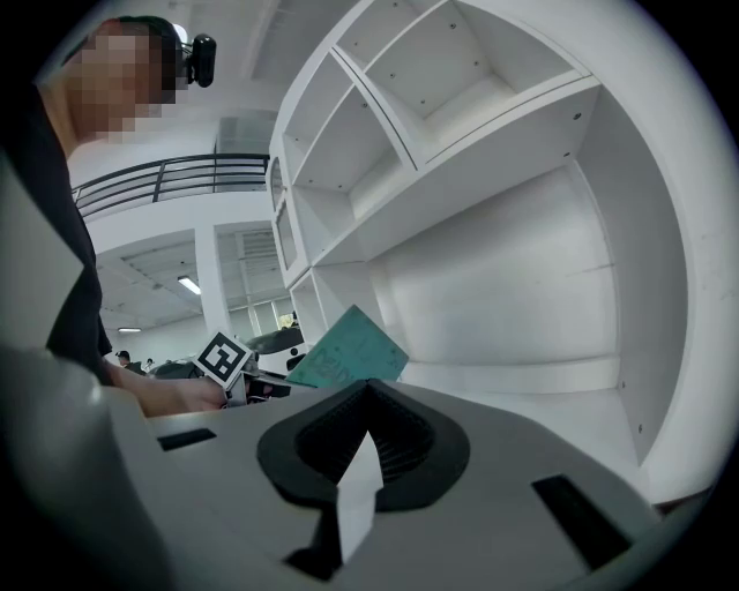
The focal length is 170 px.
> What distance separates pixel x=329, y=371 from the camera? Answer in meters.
0.283
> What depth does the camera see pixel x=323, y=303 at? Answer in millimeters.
526
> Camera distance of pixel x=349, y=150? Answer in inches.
18.4
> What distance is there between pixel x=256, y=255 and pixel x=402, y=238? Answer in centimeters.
328.7
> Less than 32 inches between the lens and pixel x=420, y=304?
yes
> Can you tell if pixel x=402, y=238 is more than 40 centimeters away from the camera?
yes
